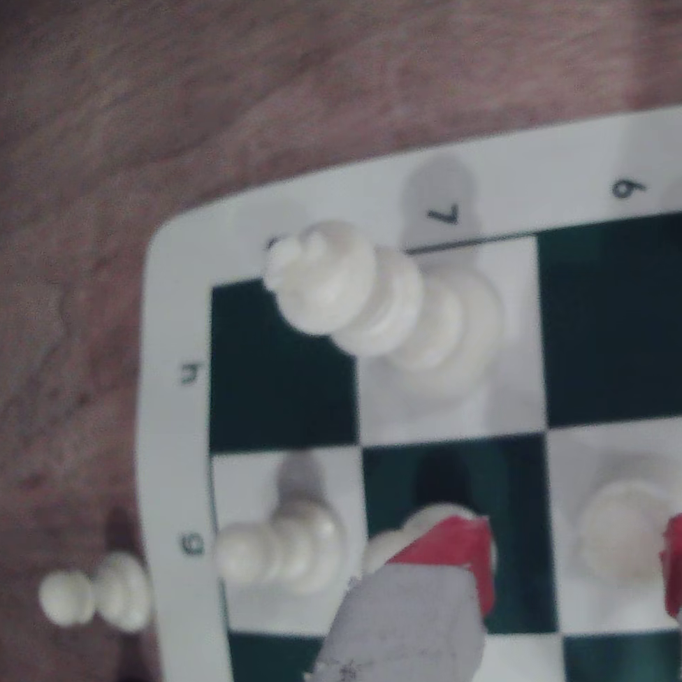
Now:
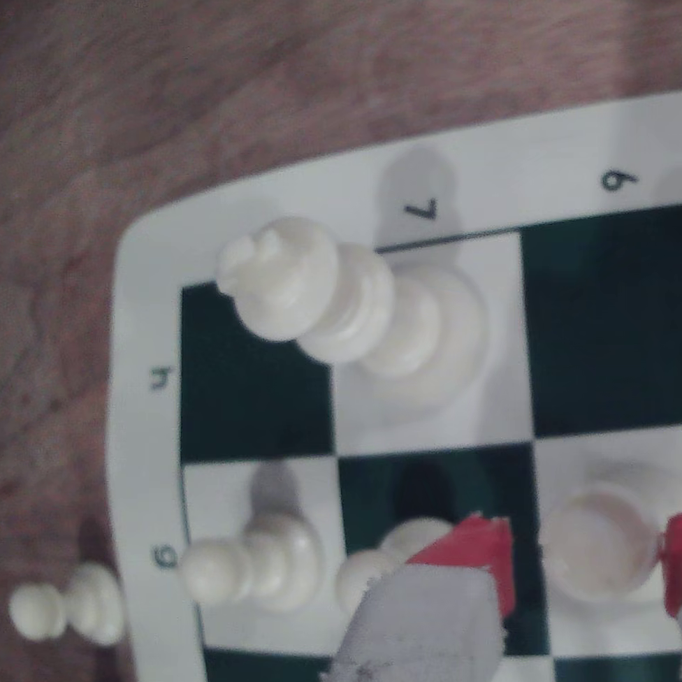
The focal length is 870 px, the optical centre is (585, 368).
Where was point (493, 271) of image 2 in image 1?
[510, 273]
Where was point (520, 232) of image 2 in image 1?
[536, 236]
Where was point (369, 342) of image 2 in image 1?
[399, 336]
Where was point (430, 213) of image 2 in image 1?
[452, 218]
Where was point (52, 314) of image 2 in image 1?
[81, 311]
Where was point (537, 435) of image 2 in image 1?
[550, 426]
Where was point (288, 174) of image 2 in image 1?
[315, 180]
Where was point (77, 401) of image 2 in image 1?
[106, 396]
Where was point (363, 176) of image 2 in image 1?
[388, 182]
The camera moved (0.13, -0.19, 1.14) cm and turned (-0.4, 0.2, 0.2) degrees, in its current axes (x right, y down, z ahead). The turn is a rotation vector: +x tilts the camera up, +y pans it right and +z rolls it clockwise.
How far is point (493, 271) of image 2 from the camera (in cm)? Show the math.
In image 1: (510, 273)
Lens distortion: small
Without the rotation = (510, 273) rotated by (0.4, -0.2, -0.2) degrees = (507, 267)
Disparity in x = 507 − 493 = 14 px
Pixels from centre = 507 − 585 = -78 px
Depth = (focal length × move right − pixels from centre × move ahead) / disparity = (870 × 0.13 − (-78) × 1.14) / 14 = (113.1 − (-88.92)) / 14 = 202.02 / 14 = 14.4 cm
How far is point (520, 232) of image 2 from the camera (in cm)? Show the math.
In image 1: (536, 236)
Lens distortion: small
Without the rotation = (536, 236) rotated by (0.4, -0.2, -0.2) degrees = (532, 230)
Disparity in x = 532 − 520 = 12 px
Pixels from centre = 532 − 585 = -53 px
Depth = (focal length × move right − pixels from centre × move ahead) / disparity = (870 × 0.13 − (-53) × 1.14) / 12 = (113.1 − (-60.42)) / 12 = 173.52 / 12 = 14.5 cm
